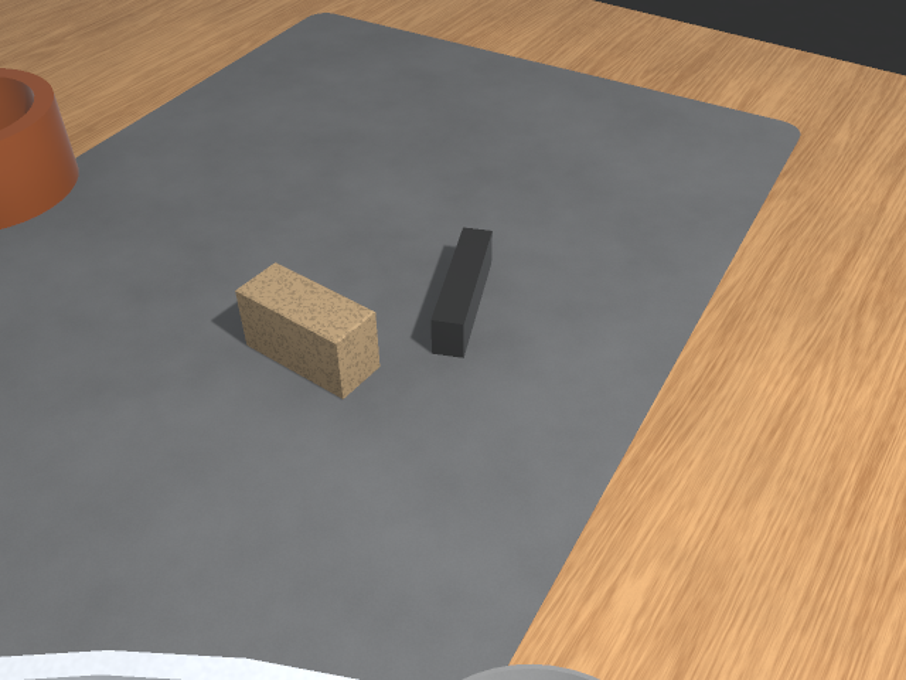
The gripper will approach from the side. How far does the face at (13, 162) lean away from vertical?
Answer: 0°
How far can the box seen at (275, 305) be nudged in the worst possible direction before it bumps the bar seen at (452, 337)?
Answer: 2.5 cm
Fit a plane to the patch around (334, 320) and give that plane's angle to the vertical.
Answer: 90°
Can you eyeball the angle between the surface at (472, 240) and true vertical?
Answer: 90°
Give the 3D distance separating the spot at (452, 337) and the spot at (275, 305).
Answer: 7.8 cm
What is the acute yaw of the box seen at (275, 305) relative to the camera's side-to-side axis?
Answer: 36°
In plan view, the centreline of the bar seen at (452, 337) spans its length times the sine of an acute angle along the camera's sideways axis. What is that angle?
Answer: 12°
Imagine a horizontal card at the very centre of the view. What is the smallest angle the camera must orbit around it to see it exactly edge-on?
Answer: 42°
